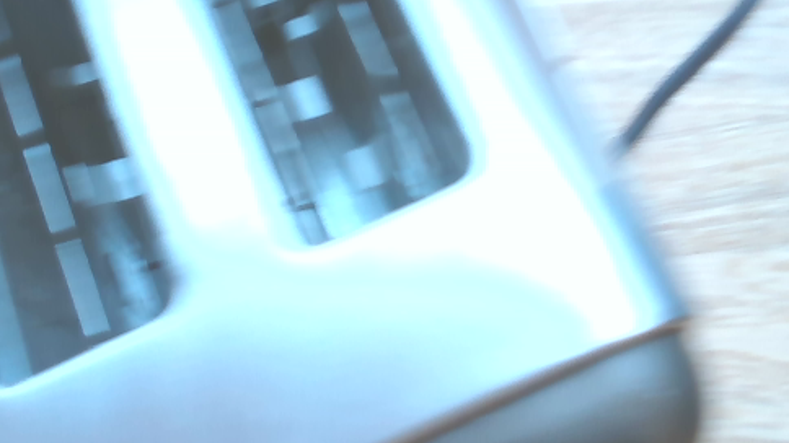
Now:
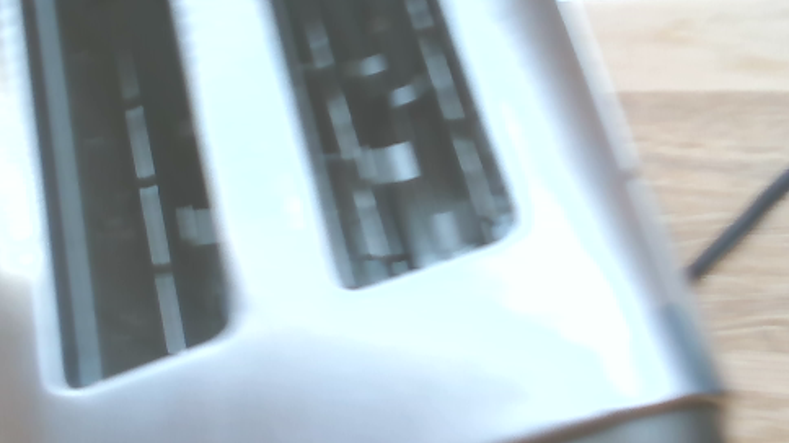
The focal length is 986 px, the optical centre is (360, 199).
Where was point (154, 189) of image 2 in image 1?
[44, 149]
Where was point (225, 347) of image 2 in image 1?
[173, 324]
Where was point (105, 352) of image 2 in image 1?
[27, 342]
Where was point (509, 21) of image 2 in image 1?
out of view
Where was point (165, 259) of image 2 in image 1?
[68, 226]
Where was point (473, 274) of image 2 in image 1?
[436, 219]
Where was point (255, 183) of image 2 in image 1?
[182, 140]
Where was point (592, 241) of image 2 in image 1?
[554, 174]
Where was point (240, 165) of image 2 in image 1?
[163, 121]
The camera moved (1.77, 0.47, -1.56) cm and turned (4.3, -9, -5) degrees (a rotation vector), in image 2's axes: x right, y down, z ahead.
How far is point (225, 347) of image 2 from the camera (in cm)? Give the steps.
Same point in image 1: (173, 324)
Lens distortion: small
Corrected for the turn = (173, 324) rotated by (-4.3, 9, 5) degrees = (315, 387)
Shift in x = 315 − 225 = 90 px
Pixels from centre = 315 − 360 = -45 px
Depth = (focal length × move right − pixels from centre × move ahead) / shift = (986 × 1.77 − (-45) × (-1.56)) / 90 = (1745.22 − 70.2) / 90 = 1675.02 / 90 = 18.6 cm
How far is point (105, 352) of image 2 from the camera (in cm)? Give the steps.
Same point in image 1: (27, 342)
Lens distortion: small
Corrected for the turn = (27, 342) rotated by (-4.3, 9, 5) degrees = (175, 389)
Shift in x = 175 − 105 = 70 px
Pixels from centre = 175 − 360 = -185 px
Depth = (focal length × move right − pixels from centre × move ahead) / shift = (986 × 1.77 − (-185) × (-1.56)) / 70 = (1745.22 − 288.6) / 70 = 1456.62 / 70 = 20.8 cm
